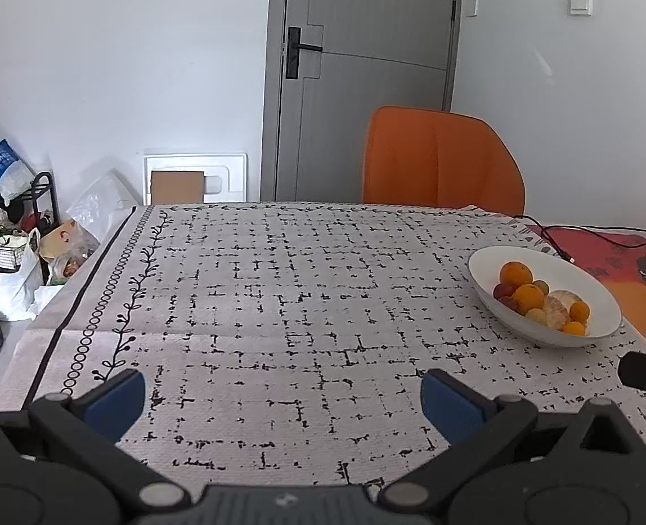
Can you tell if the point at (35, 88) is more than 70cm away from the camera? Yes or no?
yes
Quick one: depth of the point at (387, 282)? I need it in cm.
48.6cm
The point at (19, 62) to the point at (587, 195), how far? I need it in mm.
2313mm
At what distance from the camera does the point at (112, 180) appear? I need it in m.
1.604m
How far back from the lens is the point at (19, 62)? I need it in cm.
137.5cm
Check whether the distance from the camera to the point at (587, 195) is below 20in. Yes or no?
no
